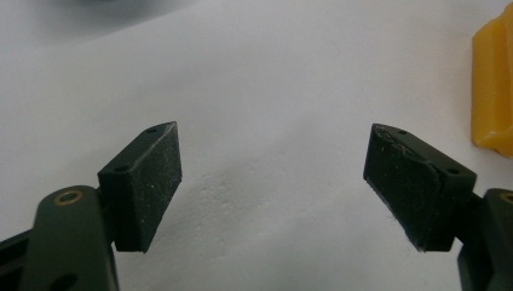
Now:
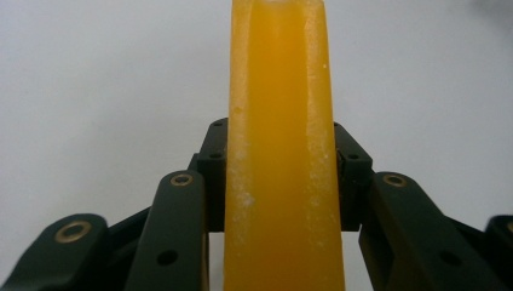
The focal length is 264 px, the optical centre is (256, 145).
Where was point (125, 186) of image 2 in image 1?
[332, 44]
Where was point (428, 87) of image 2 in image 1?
out of view
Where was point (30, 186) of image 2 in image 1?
[258, 20]
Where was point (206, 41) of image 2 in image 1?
out of view
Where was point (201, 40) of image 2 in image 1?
out of view
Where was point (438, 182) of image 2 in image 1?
out of view
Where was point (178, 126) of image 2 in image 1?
[377, 18]
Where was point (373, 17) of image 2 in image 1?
out of view
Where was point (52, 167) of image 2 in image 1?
[275, 14]
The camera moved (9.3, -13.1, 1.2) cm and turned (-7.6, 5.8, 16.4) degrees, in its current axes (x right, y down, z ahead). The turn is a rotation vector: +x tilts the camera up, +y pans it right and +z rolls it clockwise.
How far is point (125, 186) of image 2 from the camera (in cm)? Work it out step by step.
In image 1: (332, 44)
Lens distortion: small
Without the rotation = (332, 44) rotated by (7.6, -5.8, -16.4) degrees = (270, -11)
Disparity in y = -11 - 186 = -197 px
Pixels from centre = -11 - 145 = -156 px
Depth = (focal length * move down - pixels from centre * move ahead) / disparity = (264 * (-13.1) - (-156) * 1.2) / (-197) = (-3458.4 - (-187.2)) / (-197) = -3271.2 / (-197) = 16.6 cm
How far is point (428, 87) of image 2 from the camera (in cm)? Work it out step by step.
In image 1: out of view, so can't triangulate
Depth by eye: about 21.6 cm
